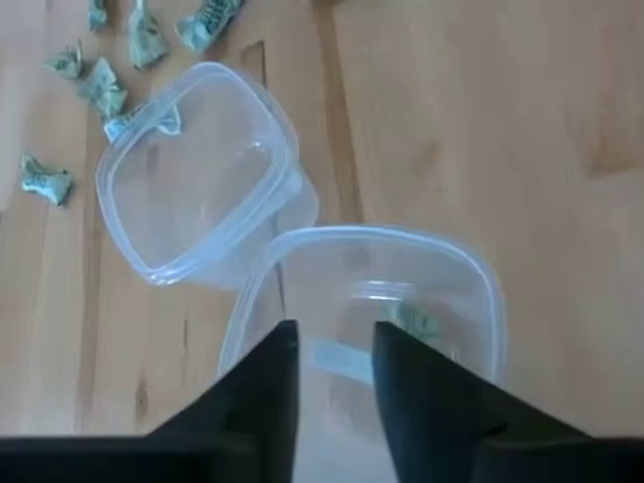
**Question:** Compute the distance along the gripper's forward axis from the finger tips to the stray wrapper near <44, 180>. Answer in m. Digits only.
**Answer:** 0.213

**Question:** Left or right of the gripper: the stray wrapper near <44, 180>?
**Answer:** left

